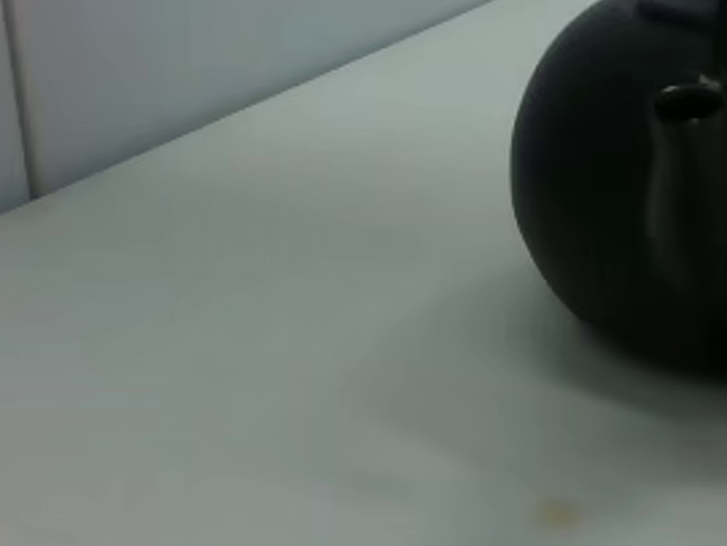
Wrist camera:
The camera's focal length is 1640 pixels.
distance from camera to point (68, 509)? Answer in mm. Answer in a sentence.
The depth of point (68, 509) is 364 mm.
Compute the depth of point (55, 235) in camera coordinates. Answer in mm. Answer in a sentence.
In camera coordinates, point (55, 235) has a depth of 534 mm.
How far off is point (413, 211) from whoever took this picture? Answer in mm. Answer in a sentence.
Point (413, 211) appears at a camera distance of 532 mm.
